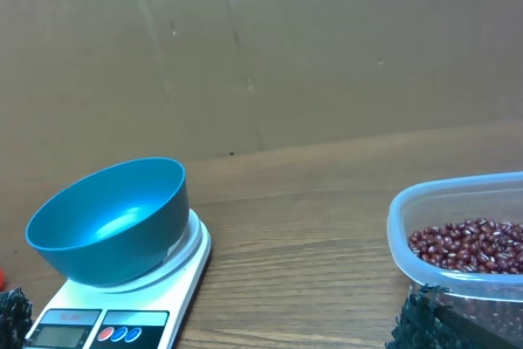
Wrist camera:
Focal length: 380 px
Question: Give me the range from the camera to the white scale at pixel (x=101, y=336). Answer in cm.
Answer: 33.4

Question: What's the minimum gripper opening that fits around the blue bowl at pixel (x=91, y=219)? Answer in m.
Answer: 0.137

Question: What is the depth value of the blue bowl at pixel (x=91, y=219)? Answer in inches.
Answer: 17.8

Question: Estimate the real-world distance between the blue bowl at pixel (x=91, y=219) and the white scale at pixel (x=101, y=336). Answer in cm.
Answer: 15.6

